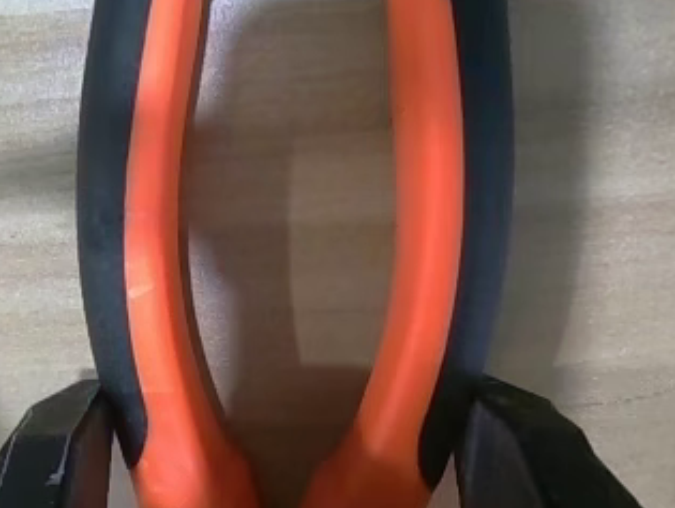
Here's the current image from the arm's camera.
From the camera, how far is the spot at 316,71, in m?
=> About 0.12 metres.
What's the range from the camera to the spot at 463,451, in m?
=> Maybe 0.12 metres.
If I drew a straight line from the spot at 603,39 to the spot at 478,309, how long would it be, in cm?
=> They're about 4 centimetres apart.
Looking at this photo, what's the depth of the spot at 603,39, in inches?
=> Somewhere near 5 inches.
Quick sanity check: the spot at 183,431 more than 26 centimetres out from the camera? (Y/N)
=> N
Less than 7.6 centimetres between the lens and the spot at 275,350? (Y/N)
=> N
